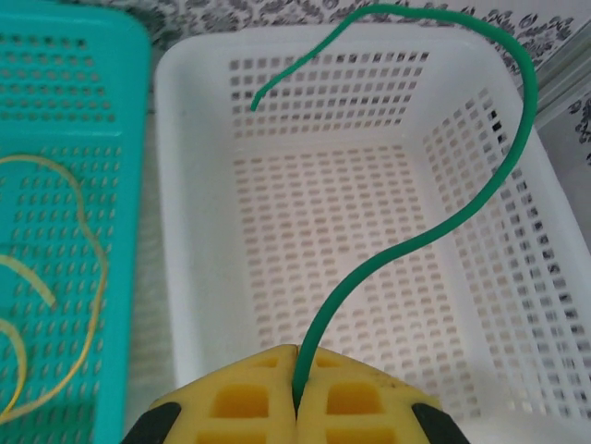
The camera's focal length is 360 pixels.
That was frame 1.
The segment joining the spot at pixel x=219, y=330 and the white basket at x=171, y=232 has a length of 7 cm.
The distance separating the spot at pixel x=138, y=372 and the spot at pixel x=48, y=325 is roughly 8 cm.
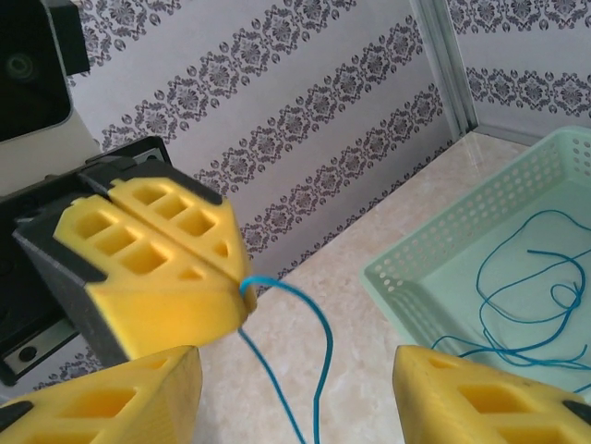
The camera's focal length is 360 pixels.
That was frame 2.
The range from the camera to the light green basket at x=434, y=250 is 50 cm.
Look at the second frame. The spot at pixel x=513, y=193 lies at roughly 49 cm from the camera.
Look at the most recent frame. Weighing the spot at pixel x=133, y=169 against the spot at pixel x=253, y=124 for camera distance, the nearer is the spot at pixel x=133, y=169.
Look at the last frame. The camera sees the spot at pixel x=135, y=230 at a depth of 11 cm.
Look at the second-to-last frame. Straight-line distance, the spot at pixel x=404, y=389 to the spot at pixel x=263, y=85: 26 cm.
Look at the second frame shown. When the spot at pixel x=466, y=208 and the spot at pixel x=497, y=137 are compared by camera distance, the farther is the spot at pixel x=497, y=137.
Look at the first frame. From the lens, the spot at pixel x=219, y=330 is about 23 cm away.
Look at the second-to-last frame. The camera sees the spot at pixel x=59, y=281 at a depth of 28 cm.
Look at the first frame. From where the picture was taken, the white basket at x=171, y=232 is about 21 cm away.
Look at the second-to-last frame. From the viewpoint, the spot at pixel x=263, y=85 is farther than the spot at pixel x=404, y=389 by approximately 22 cm.
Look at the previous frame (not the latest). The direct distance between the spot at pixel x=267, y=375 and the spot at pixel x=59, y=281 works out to 28 cm.
